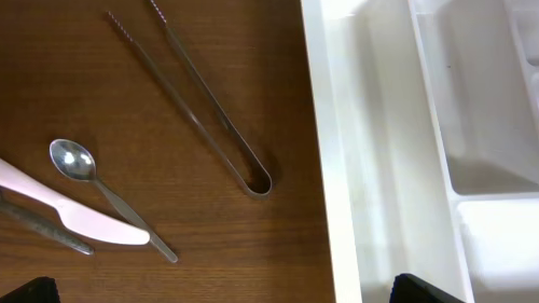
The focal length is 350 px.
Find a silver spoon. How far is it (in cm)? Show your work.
Location: (71, 157)
Endpoints: (54, 141), (175, 262)
Apparent size = sqrt((175 - 54)**2 + (262 - 141)**2) = 171 px
Real size ~ 13.9 cm
Depth = focal length * real size / apparent size = 350 * 13.9 / 171 = 28.5 cm
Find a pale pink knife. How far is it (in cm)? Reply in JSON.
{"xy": [83, 220], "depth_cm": 28.7}
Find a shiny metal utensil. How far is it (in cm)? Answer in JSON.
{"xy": [259, 188], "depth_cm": 29.9}
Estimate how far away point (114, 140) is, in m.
0.31
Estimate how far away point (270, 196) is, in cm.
29.8
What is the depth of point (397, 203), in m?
0.30
